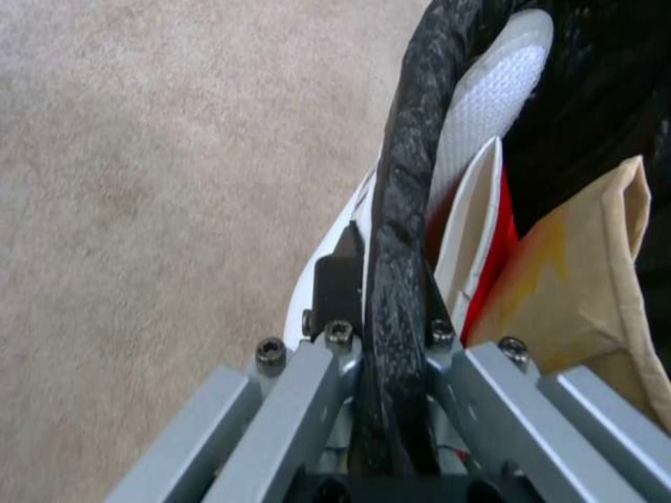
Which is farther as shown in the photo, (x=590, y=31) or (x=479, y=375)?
(x=590, y=31)

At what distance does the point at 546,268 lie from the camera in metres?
0.137

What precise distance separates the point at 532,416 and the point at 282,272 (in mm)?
451

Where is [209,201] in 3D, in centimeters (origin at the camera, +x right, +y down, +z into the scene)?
(-18.6, -5.8, 51.4)

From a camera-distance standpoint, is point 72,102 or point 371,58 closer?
point 72,102

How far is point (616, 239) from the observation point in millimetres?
111

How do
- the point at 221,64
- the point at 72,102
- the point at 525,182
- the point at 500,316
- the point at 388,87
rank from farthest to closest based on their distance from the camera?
the point at 388,87 > the point at 221,64 > the point at 72,102 > the point at 525,182 > the point at 500,316

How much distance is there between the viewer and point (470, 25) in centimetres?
11.4

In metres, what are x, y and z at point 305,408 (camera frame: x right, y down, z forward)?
(-0.006, 0.024, 0.071)

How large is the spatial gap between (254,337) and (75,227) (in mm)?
258

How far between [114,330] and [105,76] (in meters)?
0.333

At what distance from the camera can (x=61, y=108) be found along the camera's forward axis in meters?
0.505

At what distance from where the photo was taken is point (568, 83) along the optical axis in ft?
0.543

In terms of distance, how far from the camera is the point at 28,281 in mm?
405

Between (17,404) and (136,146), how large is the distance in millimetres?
290

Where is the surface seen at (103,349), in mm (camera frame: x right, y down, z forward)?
(-269, 86, 400)

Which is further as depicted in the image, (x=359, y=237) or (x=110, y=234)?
(x=110, y=234)

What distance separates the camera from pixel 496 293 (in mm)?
159

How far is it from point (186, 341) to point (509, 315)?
0.389m

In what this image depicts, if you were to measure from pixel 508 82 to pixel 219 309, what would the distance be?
0.402 meters

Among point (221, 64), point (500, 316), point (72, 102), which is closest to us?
point (500, 316)

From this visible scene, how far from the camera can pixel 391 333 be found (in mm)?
90

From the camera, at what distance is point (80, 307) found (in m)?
0.410
